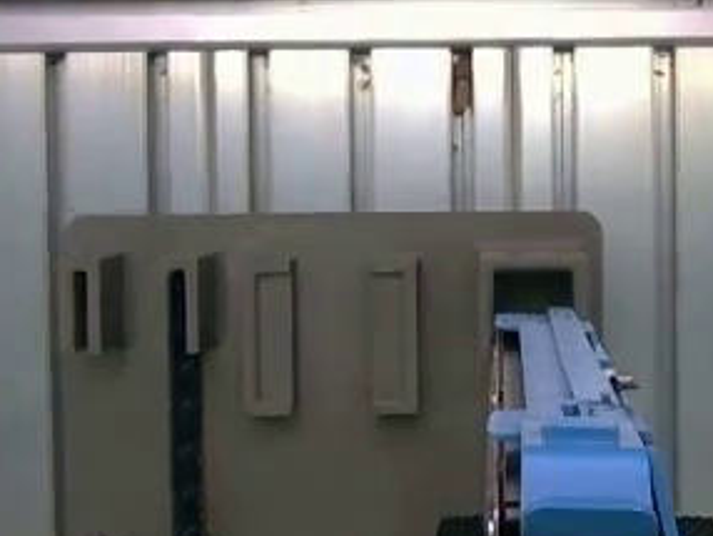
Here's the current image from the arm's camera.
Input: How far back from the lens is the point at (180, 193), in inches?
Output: Roughly 15.7 in from the viewpoint.
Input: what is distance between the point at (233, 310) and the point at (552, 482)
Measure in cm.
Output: Estimated: 27.2 cm.
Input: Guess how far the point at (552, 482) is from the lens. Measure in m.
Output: The point at (552, 482) sits about 0.126 m away.
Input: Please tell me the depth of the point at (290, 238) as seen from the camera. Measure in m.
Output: Estimated at 0.385 m.
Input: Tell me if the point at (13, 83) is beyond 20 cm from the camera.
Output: Yes
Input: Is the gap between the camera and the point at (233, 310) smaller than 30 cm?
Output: No
